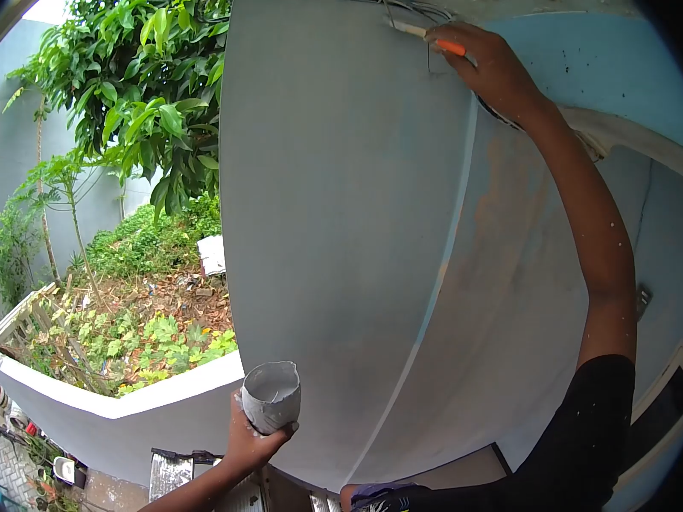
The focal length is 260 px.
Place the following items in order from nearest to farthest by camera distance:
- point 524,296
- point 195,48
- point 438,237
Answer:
point 438,237
point 524,296
point 195,48

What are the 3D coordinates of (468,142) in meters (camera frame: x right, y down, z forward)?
(0.232, -0.204, 0.402)

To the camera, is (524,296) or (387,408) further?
(387,408)

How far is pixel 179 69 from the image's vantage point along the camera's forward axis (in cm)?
96.5

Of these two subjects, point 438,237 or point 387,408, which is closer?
point 438,237

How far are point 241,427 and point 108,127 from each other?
137.2 cm

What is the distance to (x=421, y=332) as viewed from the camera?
594mm

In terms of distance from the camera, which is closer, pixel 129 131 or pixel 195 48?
pixel 129 131

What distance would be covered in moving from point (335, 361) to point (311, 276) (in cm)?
26.0

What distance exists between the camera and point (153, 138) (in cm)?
94.3

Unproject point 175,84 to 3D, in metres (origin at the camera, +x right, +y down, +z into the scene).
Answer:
(-1.002, -1.075, 1.117)

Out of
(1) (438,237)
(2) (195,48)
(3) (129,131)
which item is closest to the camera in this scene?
(1) (438,237)

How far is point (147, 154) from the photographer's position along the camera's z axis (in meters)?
0.924

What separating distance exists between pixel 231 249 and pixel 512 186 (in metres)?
0.566

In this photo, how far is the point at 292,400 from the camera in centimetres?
31.0

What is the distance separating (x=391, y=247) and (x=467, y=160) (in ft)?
0.716

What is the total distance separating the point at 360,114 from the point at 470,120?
0.204m

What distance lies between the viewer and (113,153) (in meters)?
1.896

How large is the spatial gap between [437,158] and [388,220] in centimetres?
14.1

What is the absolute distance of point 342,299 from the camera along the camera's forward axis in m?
0.509

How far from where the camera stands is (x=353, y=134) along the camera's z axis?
0.363 metres

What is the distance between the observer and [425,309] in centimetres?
57.0

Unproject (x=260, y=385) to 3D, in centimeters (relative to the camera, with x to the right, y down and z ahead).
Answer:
(-12.2, 20.0, 35.7)
